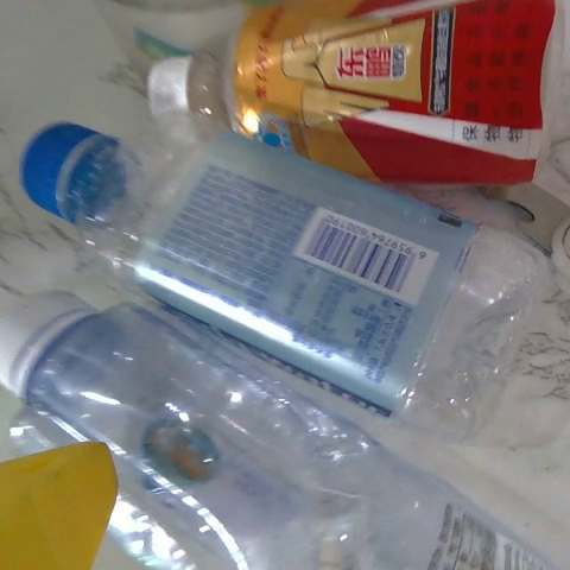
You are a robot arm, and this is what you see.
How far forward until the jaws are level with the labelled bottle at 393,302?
around 2.8 centimetres
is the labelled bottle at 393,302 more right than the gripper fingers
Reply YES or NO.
YES
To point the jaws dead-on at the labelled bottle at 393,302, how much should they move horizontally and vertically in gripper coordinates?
right by 1.1 centimetres; up by 2.3 centimetres
